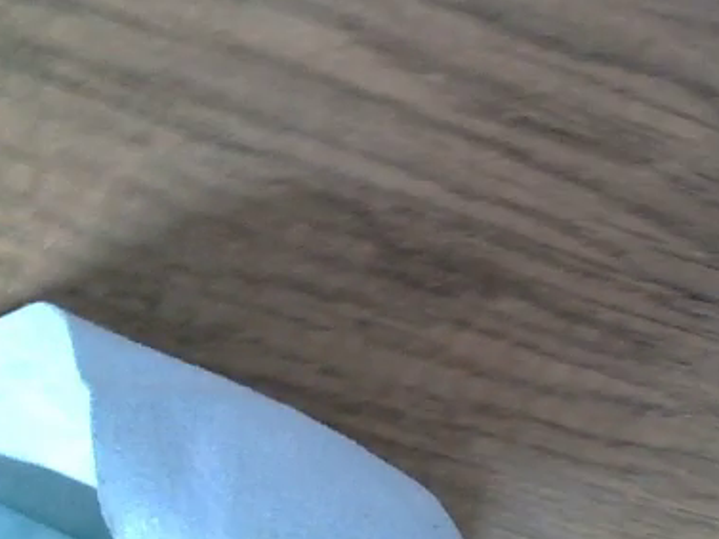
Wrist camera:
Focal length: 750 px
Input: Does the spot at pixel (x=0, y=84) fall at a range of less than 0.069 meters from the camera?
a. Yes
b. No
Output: b.
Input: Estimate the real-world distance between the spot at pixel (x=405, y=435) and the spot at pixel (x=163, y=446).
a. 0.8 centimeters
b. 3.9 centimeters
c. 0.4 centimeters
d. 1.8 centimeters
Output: b.
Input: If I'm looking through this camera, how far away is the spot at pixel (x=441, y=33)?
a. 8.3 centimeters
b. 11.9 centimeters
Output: b.
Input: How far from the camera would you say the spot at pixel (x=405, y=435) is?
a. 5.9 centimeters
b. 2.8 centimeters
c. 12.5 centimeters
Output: c.
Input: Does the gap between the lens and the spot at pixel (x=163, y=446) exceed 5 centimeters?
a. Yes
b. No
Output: a.
